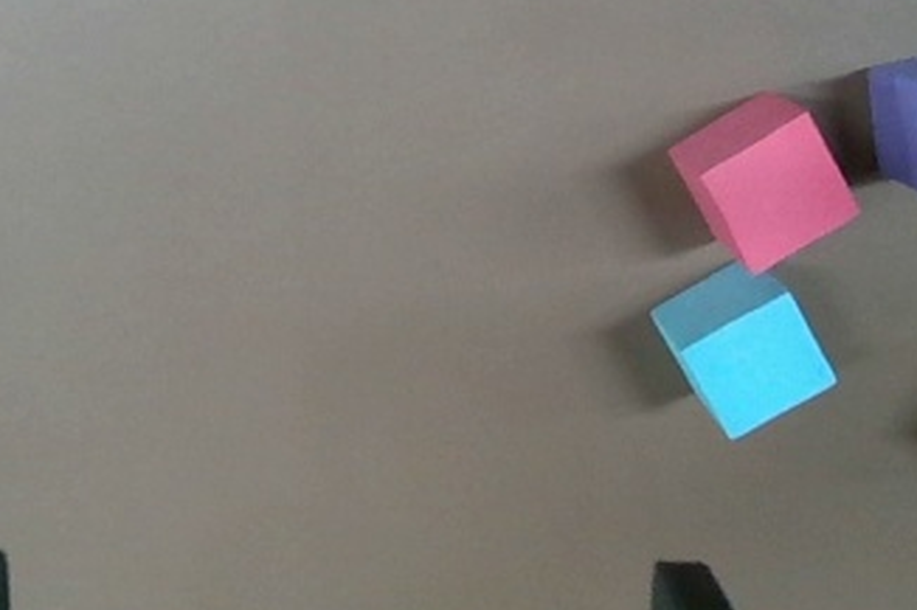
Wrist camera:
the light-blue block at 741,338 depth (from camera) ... 540 millimeters
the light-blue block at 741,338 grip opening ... 64 millimeters
